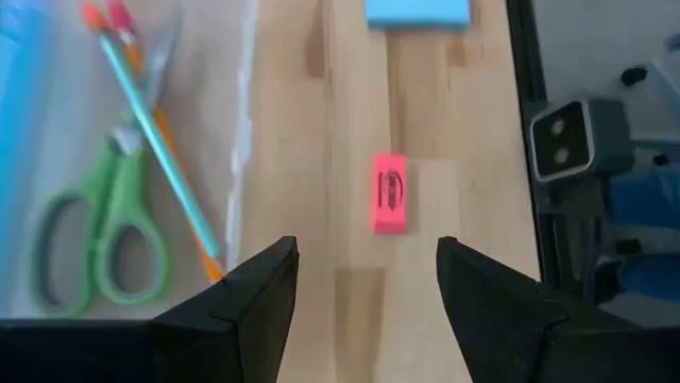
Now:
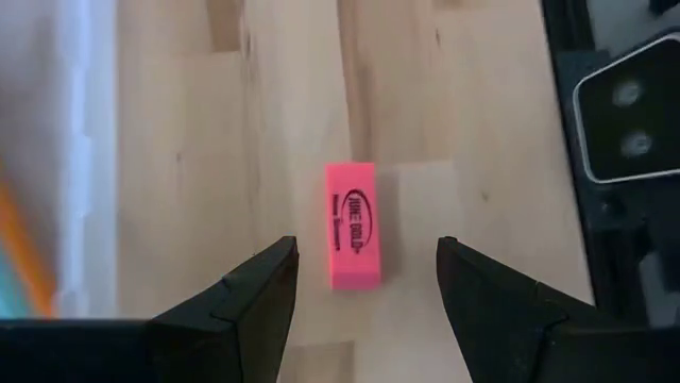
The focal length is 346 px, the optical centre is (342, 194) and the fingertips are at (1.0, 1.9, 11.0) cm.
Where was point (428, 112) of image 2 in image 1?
[440, 128]
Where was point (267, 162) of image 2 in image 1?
[337, 149]
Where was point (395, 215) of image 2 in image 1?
[417, 190]
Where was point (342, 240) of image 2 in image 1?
[383, 201]
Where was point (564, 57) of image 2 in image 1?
[527, 105]
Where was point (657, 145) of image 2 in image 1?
[570, 157]
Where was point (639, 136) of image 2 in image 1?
[562, 152]
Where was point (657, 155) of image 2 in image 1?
[570, 162]
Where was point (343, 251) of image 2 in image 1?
[383, 208]
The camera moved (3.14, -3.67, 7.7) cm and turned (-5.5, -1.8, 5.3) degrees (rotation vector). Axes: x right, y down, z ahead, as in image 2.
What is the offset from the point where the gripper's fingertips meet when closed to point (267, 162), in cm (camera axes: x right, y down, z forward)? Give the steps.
Match in image 1: (337, 149)
Lens distortion: small
Corrected for the turn = (337, 149) rotated by (5.5, 1.8, -5.3) degrees = (342, 115)
Parallax in x = 342 − 267 = 75 px
Pixels from centre = 342 − 342 = 0 px
Depth = (focal length × move right − pixels from centre × move ahead) ÷ parallax = (346 × 3.14 − 0 × 7.7) ÷ 75 = (1086.44 − 0) ÷ 75 = 1086.44 ÷ 75 = 14.5 cm
Right of the camera = (x − centre x) × depth ÷ focal length = (267 − 342) × 14.5 ÷ 346 = -3.1 cm
Down from the camera = (y − centre y) × depth ÷ focal length = (162 − 194) × 14.5 ÷ 346 = -1.3 cm
Offset = (right, down, depth) − fingertips = (-3.1, -1.3, 14.5) − (1.0, 1.9, 11.0) = (-4.1, -3.2, 3.5) cm
Between the fingers? no
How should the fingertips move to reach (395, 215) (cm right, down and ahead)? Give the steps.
Match in image 1: (417, 190)
Lens distortion: small
Corrected for the turn = (417, 190) rotated by (5.5, 1.8, -5.3) degrees = (427, 149)
Parallax in y = 149 − 215 = -66 px
Pixels from centre = 149 − 194 = -45 px
Depth = (focal length × move down − pixels from centre × move ahead) ÷ parallax = (346 × (-3.67) − (-45) × 7.7) ÷ (-66) = (-1269.82 − (-346.5)) ÷ (-66) = -923.32 ÷ (-66) = 14.0 cm
Right of the camera = (x − centre x) × depth ÷ focal length = (395 − 342) × 14.0 ÷ 346 = 2.1 cm
Down from the camera = (y − centre y) × depth ÷ focal length = (215 − 194) × 14.0 ÷ 346 = 0.8 cm
Offset = (right, down, depth) − fingertips = (2.1, 0.8, 14.0) − (1.0, 1.9, 11.0) = (1.1, -1.1, 3.0) cm
Between the fingers? no
